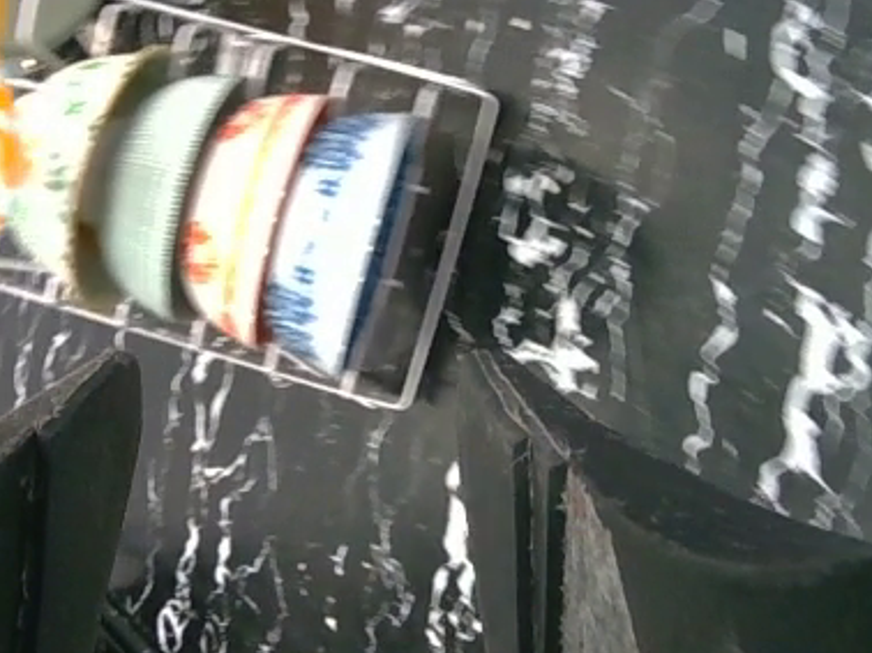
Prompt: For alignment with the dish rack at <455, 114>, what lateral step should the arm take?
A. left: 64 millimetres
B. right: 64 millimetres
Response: B.

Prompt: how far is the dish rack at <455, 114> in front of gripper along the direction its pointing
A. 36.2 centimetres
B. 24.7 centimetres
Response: B.

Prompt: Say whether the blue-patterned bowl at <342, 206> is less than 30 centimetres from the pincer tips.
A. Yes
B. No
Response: A.

